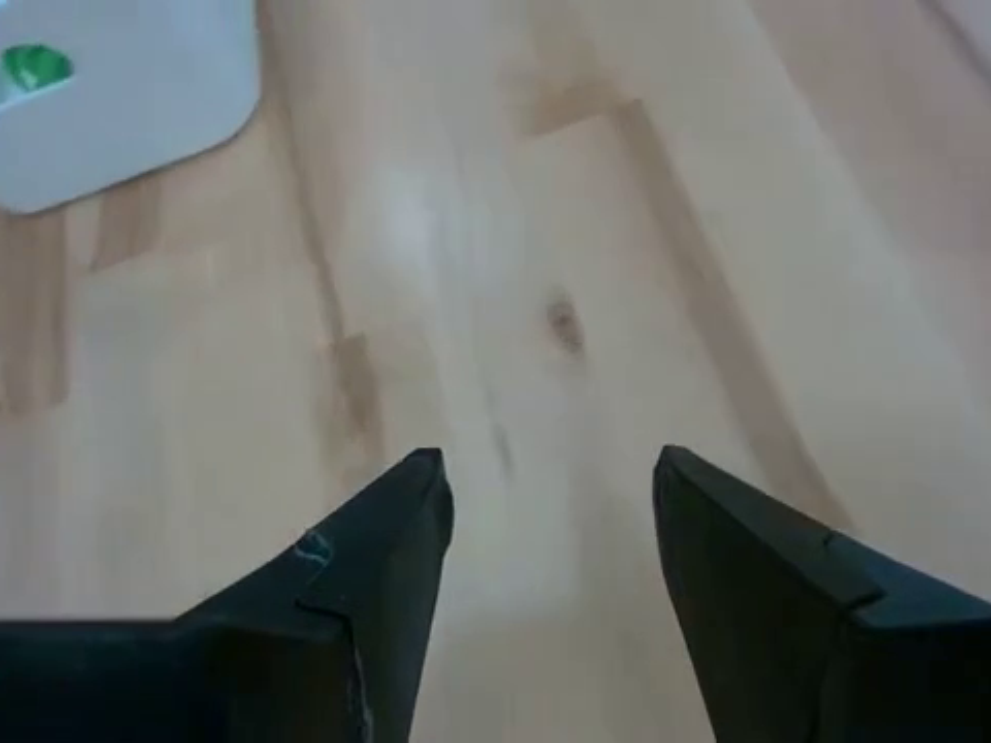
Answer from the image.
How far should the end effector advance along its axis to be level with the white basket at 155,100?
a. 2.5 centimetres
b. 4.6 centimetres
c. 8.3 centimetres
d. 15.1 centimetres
d. 15.1 centimetres

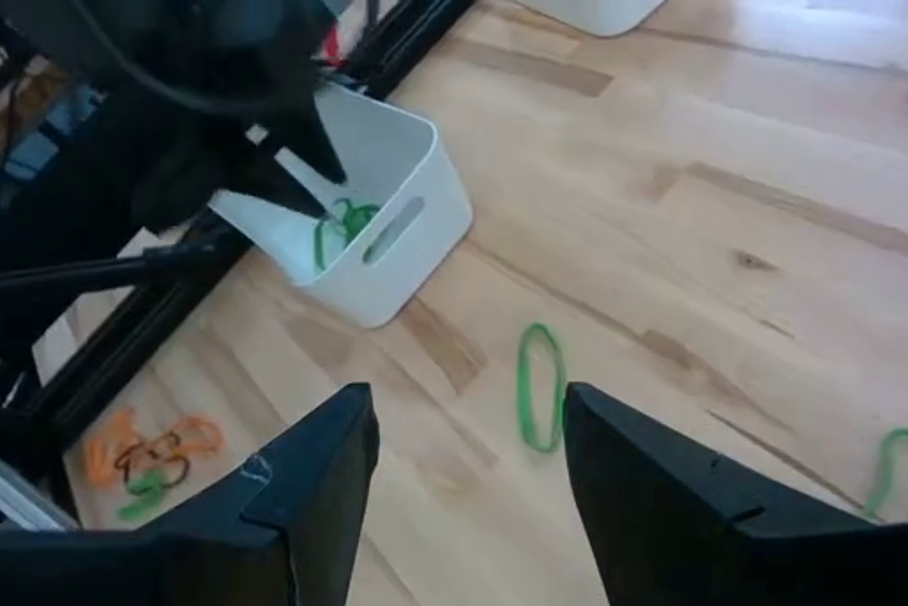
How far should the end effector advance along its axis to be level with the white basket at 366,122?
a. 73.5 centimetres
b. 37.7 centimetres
b. 37.7 centimetres

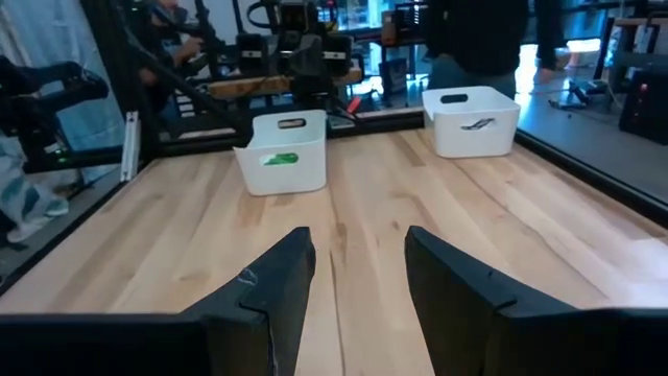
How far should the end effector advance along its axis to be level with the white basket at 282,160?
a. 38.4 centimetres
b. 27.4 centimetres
a. 38.4 centimetres

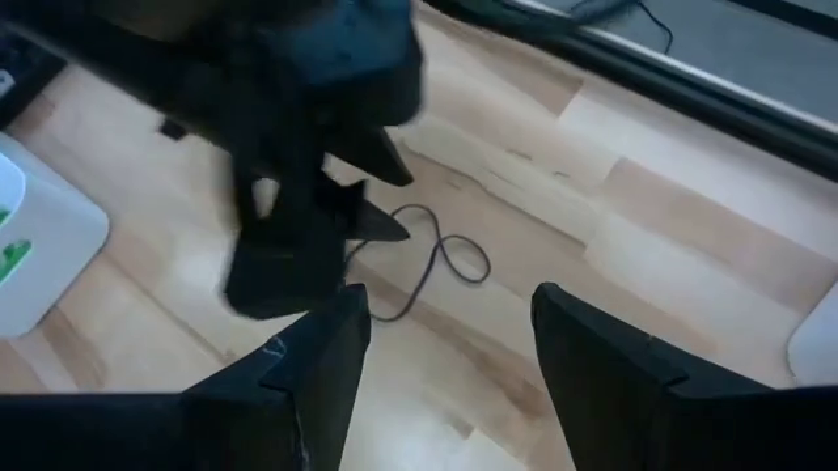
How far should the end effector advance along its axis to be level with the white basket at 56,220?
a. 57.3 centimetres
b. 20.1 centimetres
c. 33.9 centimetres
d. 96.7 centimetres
b. 20.1 centimetres

